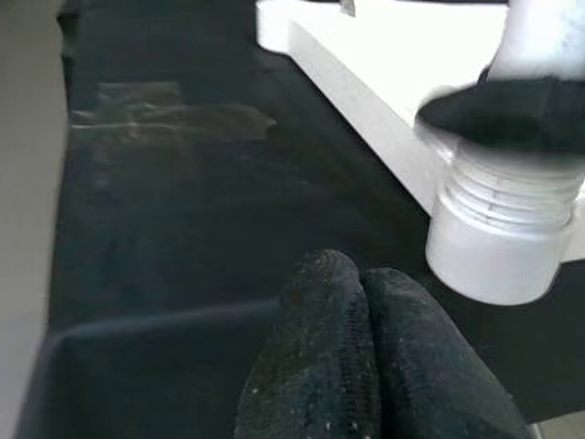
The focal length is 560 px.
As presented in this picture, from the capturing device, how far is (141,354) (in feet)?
0.750

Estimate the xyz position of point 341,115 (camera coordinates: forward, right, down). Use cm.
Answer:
(41.2, 3.6, -7.7)

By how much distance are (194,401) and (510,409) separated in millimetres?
198

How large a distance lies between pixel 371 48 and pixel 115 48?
0.765ft

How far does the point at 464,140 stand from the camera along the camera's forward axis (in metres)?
0.184

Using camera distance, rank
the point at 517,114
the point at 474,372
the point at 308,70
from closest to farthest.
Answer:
the point at 474,372, the point at 517,114, the point at 308,70

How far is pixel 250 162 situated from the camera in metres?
0.351

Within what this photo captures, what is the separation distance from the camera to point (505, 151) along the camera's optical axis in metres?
0.175

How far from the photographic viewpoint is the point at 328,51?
1.370 ft

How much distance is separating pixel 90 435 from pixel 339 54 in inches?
11.92

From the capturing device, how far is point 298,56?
1.573 ft

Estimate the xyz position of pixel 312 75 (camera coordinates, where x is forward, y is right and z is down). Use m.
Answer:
(0.451, 0.016, -0.116)

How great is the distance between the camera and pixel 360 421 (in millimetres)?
61

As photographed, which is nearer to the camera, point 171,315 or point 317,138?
point 171,315

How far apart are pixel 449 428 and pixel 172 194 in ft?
0.889

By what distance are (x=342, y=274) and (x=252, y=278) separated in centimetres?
17.8

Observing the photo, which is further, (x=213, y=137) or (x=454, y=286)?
(x=213, y=137)

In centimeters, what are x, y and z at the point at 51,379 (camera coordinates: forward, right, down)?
(21.8, -9.2, 6.1)

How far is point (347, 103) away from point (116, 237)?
192mm

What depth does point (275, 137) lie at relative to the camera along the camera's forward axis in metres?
0.381

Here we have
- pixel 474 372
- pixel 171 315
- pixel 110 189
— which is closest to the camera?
pixel 474 372

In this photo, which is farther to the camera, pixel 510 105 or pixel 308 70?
pixel 308 70

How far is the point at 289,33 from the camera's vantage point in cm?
49.6
